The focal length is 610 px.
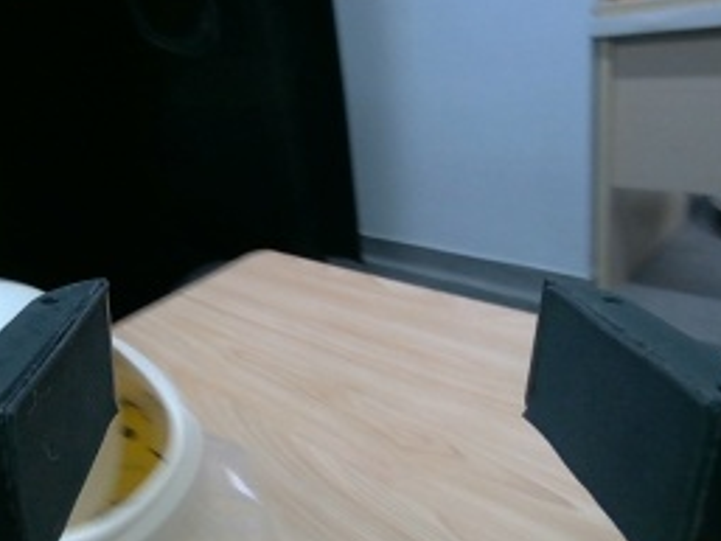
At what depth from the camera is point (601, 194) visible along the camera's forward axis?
156.4 cm

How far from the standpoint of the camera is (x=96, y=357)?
0.287 feet

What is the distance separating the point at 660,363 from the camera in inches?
3.15

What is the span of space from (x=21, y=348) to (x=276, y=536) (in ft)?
1.087

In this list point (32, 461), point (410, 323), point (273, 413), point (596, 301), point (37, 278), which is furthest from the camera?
point (37, 278)

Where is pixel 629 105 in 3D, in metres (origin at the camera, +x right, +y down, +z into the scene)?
(0.588, -0.367, 1.452)

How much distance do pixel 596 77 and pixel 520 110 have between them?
19.3cm

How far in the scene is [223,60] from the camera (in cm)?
162.4

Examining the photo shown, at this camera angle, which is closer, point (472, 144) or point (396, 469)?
point (396, 469)

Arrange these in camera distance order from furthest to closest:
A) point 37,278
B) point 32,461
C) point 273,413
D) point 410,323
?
point 37,278 → point 410,323 → point 273,413 → point 32,461

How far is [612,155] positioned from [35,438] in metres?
1.609

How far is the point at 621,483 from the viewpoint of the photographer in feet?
0.284

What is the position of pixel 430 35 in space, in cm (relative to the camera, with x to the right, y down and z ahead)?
(17.9, -62.3, 165.8)

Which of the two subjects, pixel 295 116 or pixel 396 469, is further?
pixel 295 116

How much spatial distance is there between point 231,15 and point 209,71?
0.153m

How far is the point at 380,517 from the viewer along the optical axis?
37.1 centimetres

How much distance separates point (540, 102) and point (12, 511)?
1627mm

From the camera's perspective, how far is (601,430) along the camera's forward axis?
3.57 inches

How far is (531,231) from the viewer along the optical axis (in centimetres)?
171.9

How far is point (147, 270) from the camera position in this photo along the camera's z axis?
1.559 meters

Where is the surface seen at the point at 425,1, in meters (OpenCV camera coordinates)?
(0.161, -0.699, 1.626)

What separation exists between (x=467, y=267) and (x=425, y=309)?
1.323 metres
